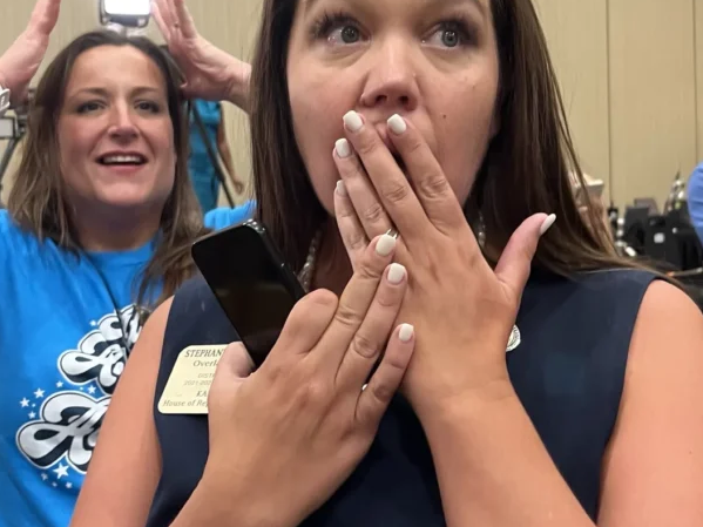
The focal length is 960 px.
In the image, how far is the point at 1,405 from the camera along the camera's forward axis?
1.34 m

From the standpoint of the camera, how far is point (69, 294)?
1.42 metres

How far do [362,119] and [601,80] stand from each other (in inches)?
333

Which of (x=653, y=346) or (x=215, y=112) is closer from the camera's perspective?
(x=653, y=346)

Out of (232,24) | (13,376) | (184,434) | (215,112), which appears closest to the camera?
(184,434)

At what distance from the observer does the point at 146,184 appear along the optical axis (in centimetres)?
151

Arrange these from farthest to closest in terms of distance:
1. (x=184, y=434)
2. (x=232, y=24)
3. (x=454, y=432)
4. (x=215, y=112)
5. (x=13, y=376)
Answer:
1. (x=232, y=24)
2. (x=215, y=112)
3. (x=13, y=376)
4. (x=184, y=434)
5. (x=454, y=432)

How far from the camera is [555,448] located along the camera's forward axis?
30.6 inches

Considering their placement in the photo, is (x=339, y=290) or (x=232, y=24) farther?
(x=232, y=24)

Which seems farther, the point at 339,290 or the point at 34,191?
the point at 34,191

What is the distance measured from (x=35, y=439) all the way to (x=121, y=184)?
40 cm

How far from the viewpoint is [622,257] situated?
0.94 m

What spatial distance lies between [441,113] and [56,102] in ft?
3.10

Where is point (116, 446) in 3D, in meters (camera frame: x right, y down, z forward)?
(-0.22, 0.17, 0.91)

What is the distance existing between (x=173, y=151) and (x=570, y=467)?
1006 millimetres

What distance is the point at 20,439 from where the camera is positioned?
1.34m

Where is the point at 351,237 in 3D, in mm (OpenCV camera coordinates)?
(0, -20, 753)

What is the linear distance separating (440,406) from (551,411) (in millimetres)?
118

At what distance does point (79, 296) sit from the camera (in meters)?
1.42

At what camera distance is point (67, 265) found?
57.1 inches

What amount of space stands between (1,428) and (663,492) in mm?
940

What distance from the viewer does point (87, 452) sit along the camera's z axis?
1.35 meters

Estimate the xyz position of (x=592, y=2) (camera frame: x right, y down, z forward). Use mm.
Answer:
(2212, -2396, 8682)
